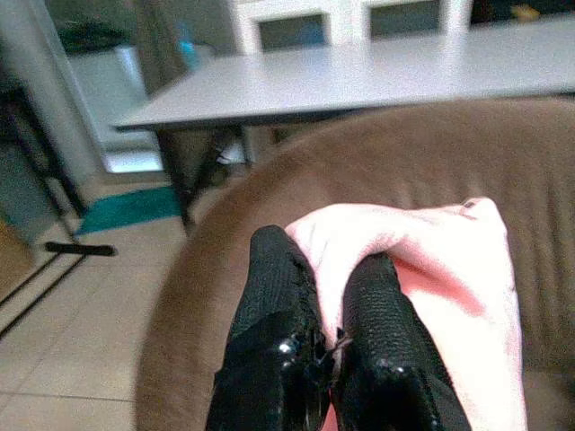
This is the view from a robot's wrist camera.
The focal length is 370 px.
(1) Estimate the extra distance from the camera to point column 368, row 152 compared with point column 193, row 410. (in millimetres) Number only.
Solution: 150
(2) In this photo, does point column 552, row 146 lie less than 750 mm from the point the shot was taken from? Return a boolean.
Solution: True
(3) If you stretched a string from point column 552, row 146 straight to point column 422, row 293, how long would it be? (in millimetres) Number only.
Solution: 471
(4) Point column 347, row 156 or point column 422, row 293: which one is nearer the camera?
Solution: point column 422, row 293
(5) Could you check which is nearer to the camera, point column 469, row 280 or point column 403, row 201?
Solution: point column 469, row 280
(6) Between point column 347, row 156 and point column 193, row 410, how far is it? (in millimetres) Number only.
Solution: 333
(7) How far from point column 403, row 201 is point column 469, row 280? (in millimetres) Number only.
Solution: 376
